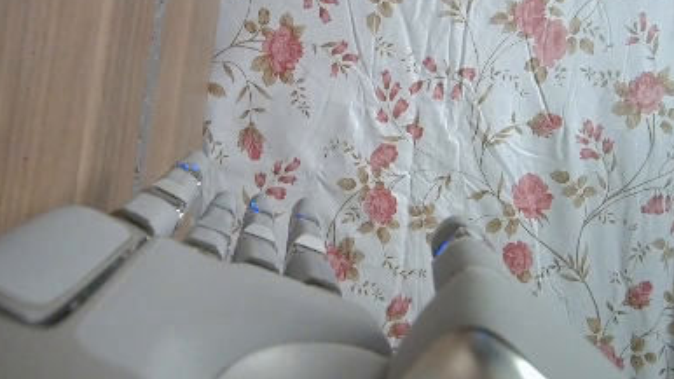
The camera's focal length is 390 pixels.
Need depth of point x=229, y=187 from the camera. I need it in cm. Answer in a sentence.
Point x=229, y=187 sits about 52.1 centimetres away.
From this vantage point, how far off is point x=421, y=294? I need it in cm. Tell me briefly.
Roughly 59.7 centimetres.
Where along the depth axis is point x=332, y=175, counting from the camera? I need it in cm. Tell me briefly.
55.3 centimetres from the camera.
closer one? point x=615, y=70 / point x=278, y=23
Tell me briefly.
Closer: point x=278, y=23
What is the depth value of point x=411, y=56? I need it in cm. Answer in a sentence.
I'd estimate 56.7 centimetres.
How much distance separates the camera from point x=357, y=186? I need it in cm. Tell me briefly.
Roughly 56.1 centimetres from the viewpoint.
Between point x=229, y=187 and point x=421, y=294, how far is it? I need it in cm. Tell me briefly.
31.4 centimetres
